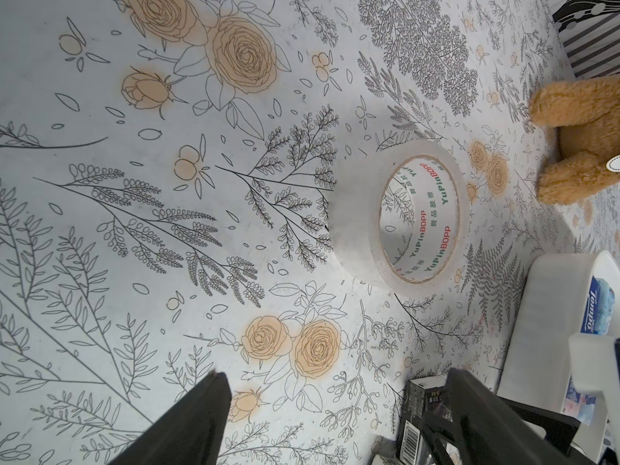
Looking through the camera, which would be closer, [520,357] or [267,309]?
[267,309]

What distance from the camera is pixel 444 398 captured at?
3.11 inches

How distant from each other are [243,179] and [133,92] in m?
0.063

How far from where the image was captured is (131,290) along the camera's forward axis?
0.458 ft

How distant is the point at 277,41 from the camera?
6.51 inches

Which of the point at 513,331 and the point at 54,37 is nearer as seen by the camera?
the point at 54,37

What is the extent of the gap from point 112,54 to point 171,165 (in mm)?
51

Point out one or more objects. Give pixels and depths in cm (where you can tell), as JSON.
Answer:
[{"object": "box wall", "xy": [535, 322], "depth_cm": 28.5}, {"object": "clear tape roll", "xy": [359, 226]}]

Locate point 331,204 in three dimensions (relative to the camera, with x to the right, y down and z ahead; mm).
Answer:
(16, -19, 185)

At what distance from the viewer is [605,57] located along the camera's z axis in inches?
13.12

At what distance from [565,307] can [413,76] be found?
0.282 metres

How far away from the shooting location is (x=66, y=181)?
127mm

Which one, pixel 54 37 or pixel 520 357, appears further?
pixel 520 357

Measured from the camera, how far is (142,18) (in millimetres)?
136

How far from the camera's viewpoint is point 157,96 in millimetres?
140

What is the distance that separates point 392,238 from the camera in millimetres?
214

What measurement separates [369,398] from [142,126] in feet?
0.761

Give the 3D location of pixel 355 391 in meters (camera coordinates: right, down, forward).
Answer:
(0.037, 0.118, 0.204)
